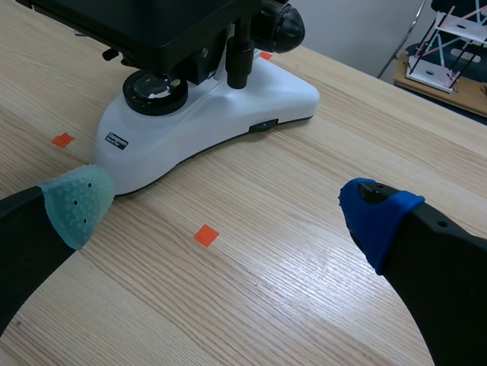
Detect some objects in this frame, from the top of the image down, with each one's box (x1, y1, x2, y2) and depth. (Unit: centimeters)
white microscope: [18, 0, 320, 195], 32.8 cm
orange tape square: [51, 133, 74, 148], 35.8 cm
orange tape square: [194, 224, 219, 248], 31.0 cm

